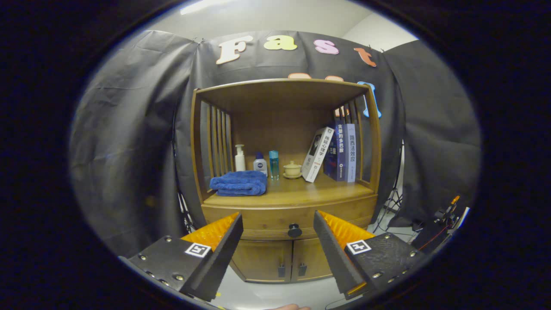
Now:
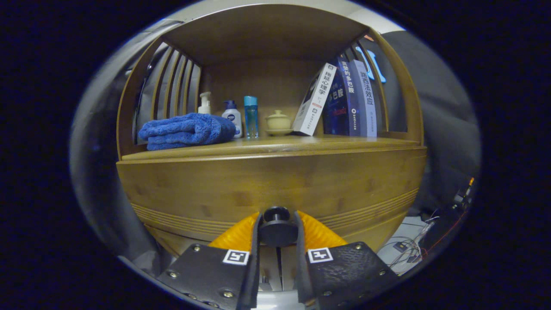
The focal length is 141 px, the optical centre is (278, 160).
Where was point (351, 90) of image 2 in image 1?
[341, 150]
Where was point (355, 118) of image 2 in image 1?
[341, 170]
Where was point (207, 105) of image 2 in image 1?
[242, 154]
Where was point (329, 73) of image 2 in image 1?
[328, 137]
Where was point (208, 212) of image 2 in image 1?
[265, 227]
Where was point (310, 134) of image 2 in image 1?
[312, 181]
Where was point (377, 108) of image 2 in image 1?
[357, 161]
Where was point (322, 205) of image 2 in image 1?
[311, 224]
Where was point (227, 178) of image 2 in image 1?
[276, 215]
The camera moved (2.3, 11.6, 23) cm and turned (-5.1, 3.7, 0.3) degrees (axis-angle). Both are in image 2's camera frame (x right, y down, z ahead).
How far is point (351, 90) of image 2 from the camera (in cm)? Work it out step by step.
In image 1: (341, 150)
Lens distortion: too large to triangulate
Depth ≈ 28.4 cm
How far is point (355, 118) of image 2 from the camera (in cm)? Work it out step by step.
In image 1: (341, 170)
Lens distortion: too large to triangulate
Depth ≈ 30.3 cm
